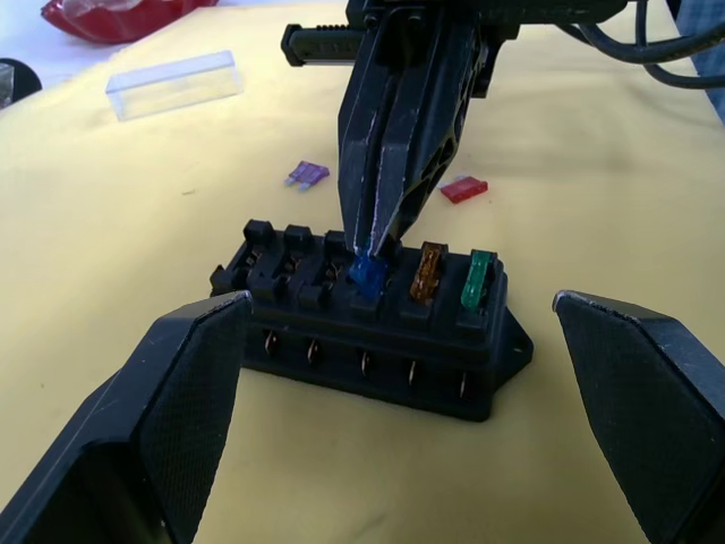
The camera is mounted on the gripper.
If the purple fuse near (x=307, y=172) and the orange fuse near (x=427, y=271) swapped places, on which side of the orange fuse near (x=427, y=271) would the purple fuse near (x=307, y=172) then be in the image, right or left?
=> right
If the photo were flipped vertically, which side would the green fuse near (x=478, y=278) be on, right or left?
=> right
Suppose a depth sensor's output is colored so far things are bright and near things are dark. Which of the red fuse near (x=463, y=188) or the blue fuse near (x=365, y=275) shows up brighter?
=> the red fuse
In OpenGL-style texture coordinates with v = 0 at the bottom of the image, which has the greater v, the red fuse near (x=463, y=188) or the green fuse near (x=478, y=278)?
=> the red fuse
If a background remover erased everything farther away than the nearer of the red fuse near (x=463, y=188) and the green fuse near (x=478, y=278), would the red fuse near (x=463, y=188) survive?
=> no
If the purple fuse near (x=307, y=172) were put where the orange fuse near (x=427, y=271) is and the orange fuse near (x=427, y=271) where the purple fuse near (x=307, y=172) is, would the orange fuse near (x=427, y=271) be moving toward the camera?
=> no
